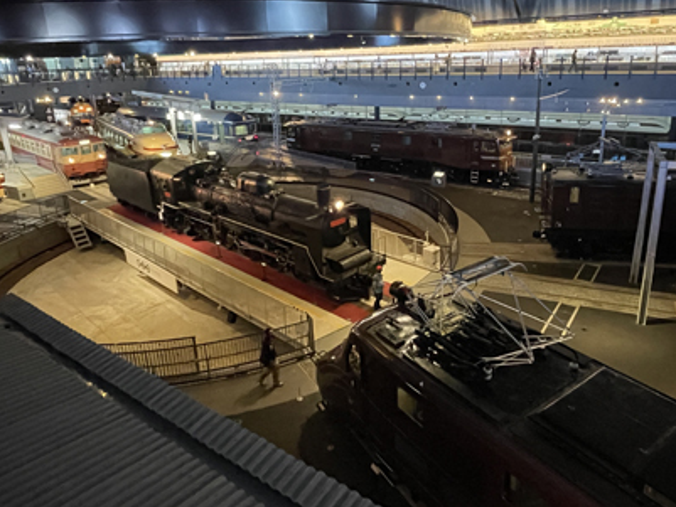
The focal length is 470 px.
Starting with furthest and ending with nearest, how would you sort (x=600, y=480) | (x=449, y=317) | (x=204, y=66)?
(x=204, y=66), (x=449, y=317), (x=600, y=480)

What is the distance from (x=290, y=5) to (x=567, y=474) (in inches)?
323

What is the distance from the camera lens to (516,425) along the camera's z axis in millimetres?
5380

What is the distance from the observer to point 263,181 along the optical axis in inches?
559

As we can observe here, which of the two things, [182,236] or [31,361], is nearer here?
[31,361]

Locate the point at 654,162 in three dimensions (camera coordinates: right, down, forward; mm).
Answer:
(9472, -2777, 13036)

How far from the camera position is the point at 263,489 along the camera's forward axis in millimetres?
4251

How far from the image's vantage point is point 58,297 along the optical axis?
17.1 meters

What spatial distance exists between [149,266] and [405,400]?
13.2 metres

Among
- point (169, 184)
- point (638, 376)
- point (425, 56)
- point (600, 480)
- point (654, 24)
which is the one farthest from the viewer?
point (425, 56)

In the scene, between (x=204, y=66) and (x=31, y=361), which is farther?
(x=204, y=66)

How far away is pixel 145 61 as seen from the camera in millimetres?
50475

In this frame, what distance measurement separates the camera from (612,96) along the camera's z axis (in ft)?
79.3

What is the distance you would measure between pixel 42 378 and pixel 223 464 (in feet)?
8.71

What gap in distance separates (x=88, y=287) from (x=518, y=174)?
68.2ft

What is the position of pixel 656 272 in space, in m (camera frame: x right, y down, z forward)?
(10.52, 0.50, 14.87)

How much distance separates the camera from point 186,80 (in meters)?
47.0

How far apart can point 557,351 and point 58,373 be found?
6337 millimetres

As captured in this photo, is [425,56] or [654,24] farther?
[425,56]

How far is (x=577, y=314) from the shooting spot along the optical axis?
41.7ft

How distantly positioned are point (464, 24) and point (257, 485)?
12.1 meters

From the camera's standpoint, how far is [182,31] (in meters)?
7.76

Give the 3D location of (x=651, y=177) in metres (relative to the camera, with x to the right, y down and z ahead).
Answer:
(8.90, -2.21, 12.44)
